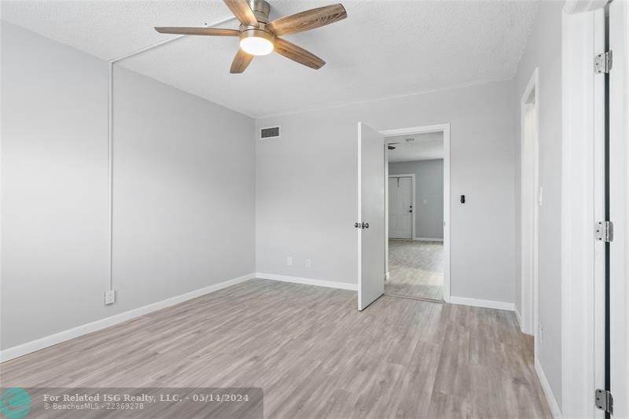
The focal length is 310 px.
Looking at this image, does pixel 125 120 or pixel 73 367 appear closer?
pixel 73 367

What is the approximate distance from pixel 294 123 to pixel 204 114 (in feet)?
4.30

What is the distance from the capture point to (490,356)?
2371mm

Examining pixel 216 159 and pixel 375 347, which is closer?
pixel 375 347

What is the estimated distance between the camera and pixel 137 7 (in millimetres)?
2197

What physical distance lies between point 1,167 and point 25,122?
0.39 metres

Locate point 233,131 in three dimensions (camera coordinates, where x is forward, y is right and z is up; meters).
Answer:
(4.58, -1.19, 1.15)

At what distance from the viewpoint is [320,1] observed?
2141 millimetres

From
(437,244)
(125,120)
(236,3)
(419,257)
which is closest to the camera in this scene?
(236,3)

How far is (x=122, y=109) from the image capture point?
3127 mm

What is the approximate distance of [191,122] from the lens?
12.8 feet

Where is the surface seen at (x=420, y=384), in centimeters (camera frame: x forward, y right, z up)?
(201, 68, -113)

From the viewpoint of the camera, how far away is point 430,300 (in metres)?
3.77

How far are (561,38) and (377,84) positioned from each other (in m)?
2.24

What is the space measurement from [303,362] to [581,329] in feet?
5.52

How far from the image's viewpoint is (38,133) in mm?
2506

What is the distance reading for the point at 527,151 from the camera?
9.13ft

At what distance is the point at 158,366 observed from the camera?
225cm

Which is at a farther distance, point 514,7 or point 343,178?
point 343,178

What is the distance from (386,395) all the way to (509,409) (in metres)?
0.68

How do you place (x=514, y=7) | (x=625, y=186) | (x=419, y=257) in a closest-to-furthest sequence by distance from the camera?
(x=625, y=186) → (x=514, y=7) → (x=419, y=257)

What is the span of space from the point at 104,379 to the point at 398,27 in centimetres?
331

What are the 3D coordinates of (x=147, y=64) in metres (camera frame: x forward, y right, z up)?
(3.08, -1.66, 1.44)
